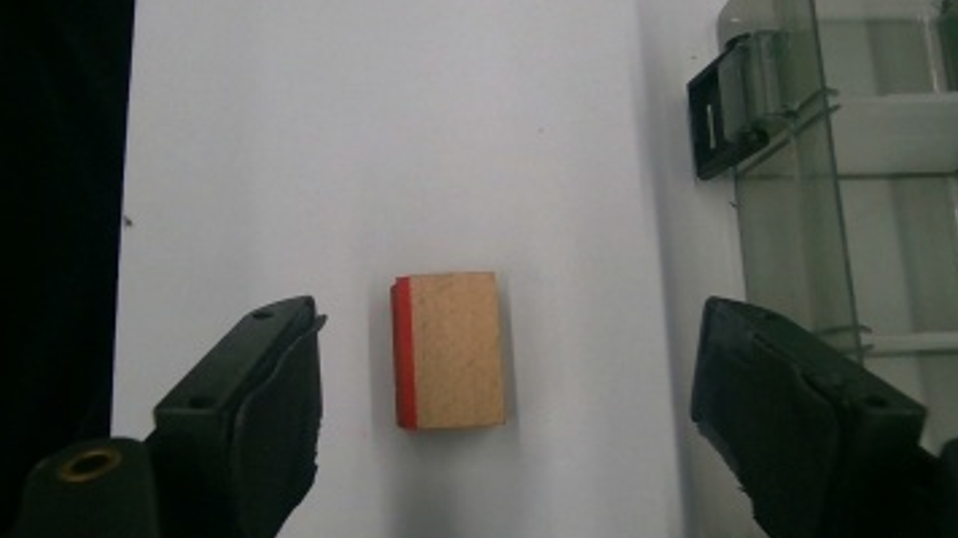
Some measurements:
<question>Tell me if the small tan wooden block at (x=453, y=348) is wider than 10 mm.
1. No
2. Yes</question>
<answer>2</answer>
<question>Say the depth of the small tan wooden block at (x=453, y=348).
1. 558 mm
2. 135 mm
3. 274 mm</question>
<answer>2</answer>
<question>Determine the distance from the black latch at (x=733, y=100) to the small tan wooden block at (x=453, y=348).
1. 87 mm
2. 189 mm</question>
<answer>1</answer>
